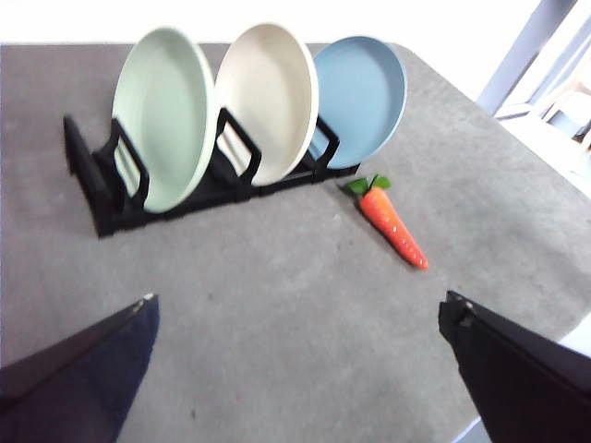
Lateral offset, tool tip to the rack near (115, 209)? Give it in mm.
Answer: 216 mm left, more or less.
How far back from the lens is the rack near (115, 209)? Give it in mm.
Answer: 485 mm.
